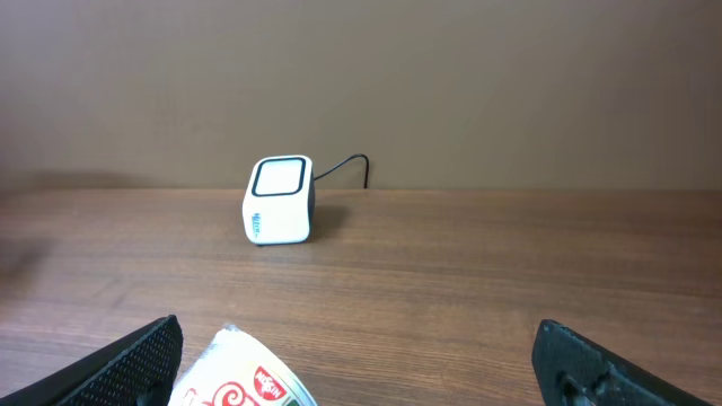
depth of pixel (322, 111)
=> 60 centimetres.
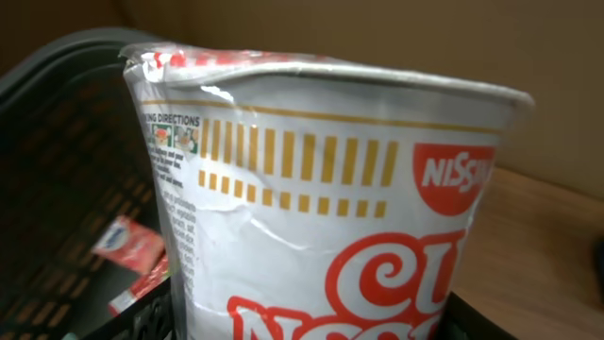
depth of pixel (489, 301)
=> 44 centimetres.
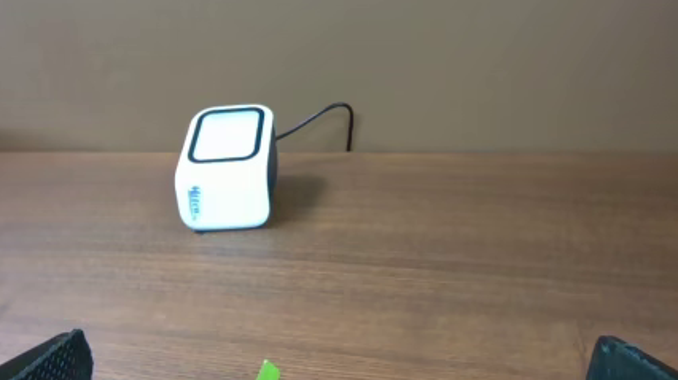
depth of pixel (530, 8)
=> 52 centimetres.
